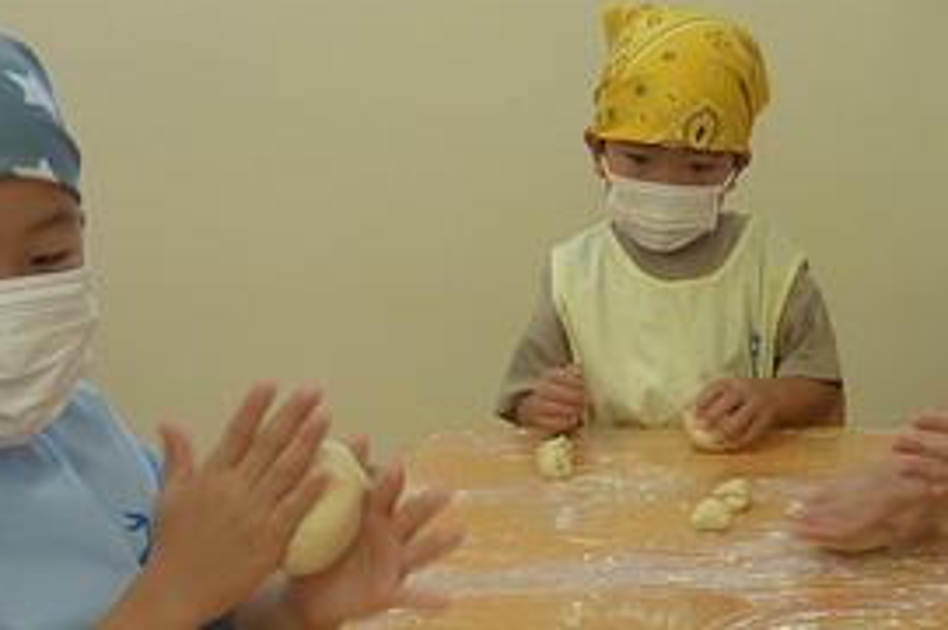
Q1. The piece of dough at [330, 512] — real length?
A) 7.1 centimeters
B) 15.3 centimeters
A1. A

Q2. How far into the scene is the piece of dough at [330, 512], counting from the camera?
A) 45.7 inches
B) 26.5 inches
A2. A

